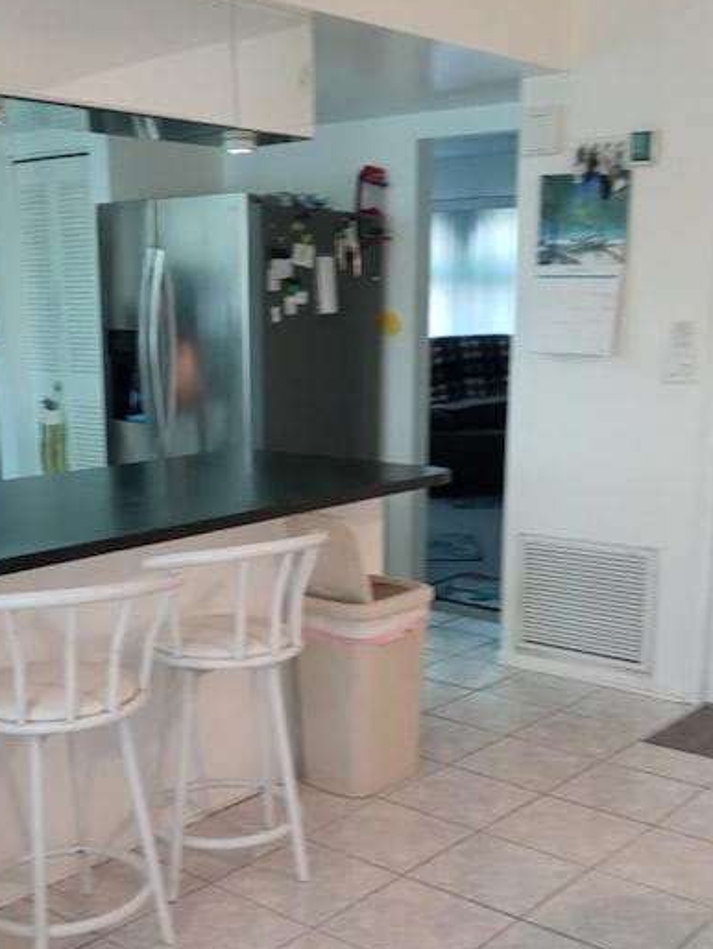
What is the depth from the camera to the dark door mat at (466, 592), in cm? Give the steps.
Edge pixels: (432, 585), (500, 595)
Physical size across the line of sight ≈ 33.9 cm
Apparent size = √((500 − 432)² + (595 − 585)²) = 69 px
Focal length ≈ 1210 px
Distance from the camera = focal length × physical size ÷ apparent size = 1210 × 33.9 ÷ 69 = 594.5 cm
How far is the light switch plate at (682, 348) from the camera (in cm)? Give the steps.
Edge pixels: (681, 320), (679, 384)
Physical size across the line of sight ≈ 22.2 cm
Apparent size = √((681 − 679)² + (384 − 320)²) = 64 px
Distance from the camera = focal length × physical size ÷ apparent size = 1210 × 22.2 ÷ 64 = 419.7 cm
